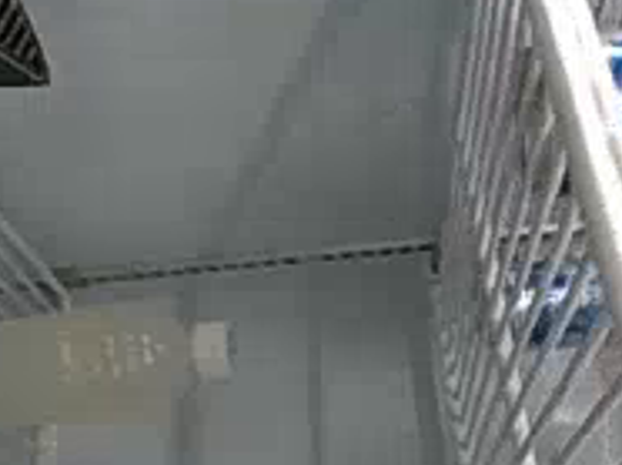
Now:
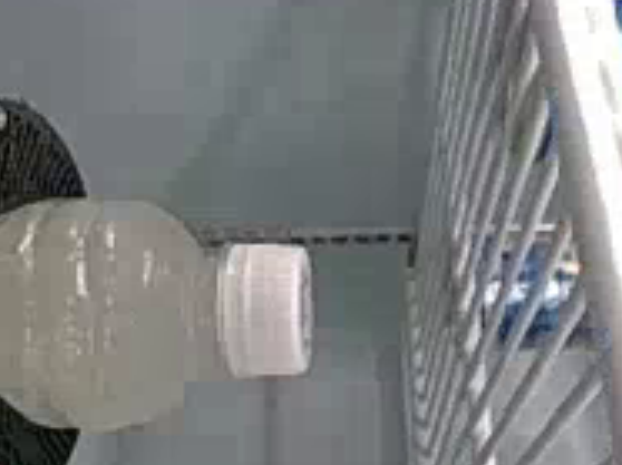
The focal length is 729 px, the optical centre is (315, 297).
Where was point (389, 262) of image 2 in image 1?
[413, 270]
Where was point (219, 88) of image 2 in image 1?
[254, 129]
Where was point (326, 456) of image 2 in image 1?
[370, 455]
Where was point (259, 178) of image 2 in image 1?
[291, 204]
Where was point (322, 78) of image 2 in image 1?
[348, 113]
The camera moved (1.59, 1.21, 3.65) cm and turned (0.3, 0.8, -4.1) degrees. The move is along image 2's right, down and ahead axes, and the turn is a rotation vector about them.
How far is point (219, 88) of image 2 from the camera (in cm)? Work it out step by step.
In image 1: (254, 129)
Lens distortion: small
Without the rotation = (254, 129) rotated by (-0.3, -0.8, 4.1) degrees = (256, 129)
Disparity in y = 129 − 88 = 41 px
Pixels from centre = 129 − 297 = -168 px
Depth = (focal length × move down − pixels from centre × move ahead) ÷ disparity = (729 × 1.21 − (-168) × 3.65) ÷ 41 = (882.09 − (-613.2)) ÷ 41 = 1495.29 ÷ 41 = 36.5 cm
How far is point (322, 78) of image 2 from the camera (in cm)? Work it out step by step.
In image 1: (348, 113)
Lens distortion: small
Without the rotation = (348, 113) rotated by (-0.3, -0.8, 4.1) degrees = (351, 120)
Disparity in y = 120 − 78 = 42 px
Pixels from centre = 120 − 297 = -177 px
Depth = (focal length × move down − pixels from centre × move ahead) ÷ disparity = (729 × 1.21 − (-177) × 3.65) ÷ 42 = (882.09 − (-646.05)) ÷ 42 = 1528.14 ÷ 42 = 36.4 cm
